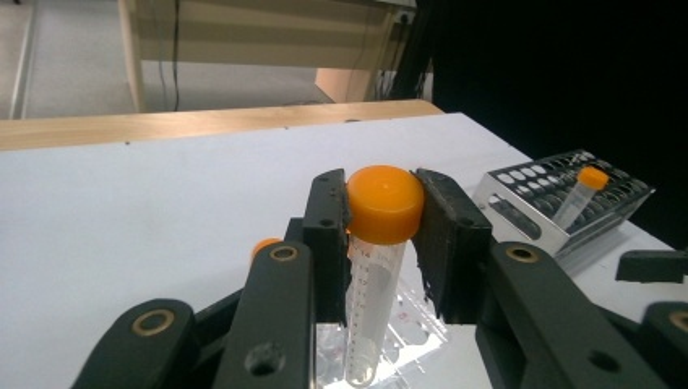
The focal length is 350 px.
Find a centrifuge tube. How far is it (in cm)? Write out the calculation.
Position in the image: (593, 179)
Opposite edges: (561, 225), (598, 170)
Span in the image = √((598 − 561)² + (225 − 170)²) = 66 px
Physical span ≈ 6.0 cm
Depth = focal length × physical span ÷ span in the image = 350 × 6.0 ÷ 66 = 31.8 cm
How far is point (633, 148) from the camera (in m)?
0.956
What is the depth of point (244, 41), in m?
1.517
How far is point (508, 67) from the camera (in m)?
1.259
